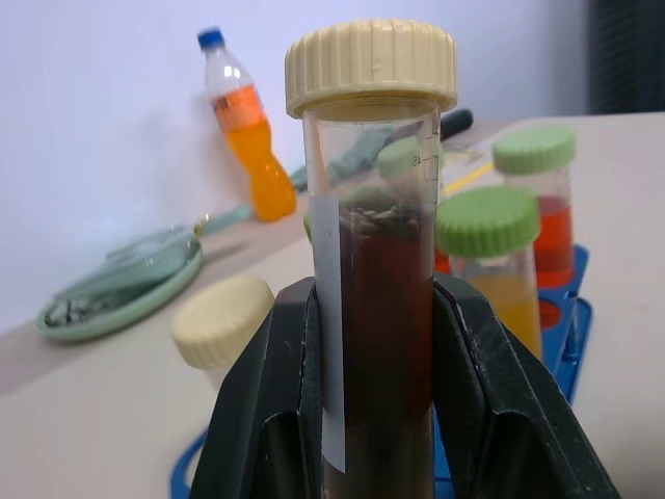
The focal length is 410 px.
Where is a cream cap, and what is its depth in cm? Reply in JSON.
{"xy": [371, 63], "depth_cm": 6.6}
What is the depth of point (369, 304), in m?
0.076
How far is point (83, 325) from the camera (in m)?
0.415
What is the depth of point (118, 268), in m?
0.456
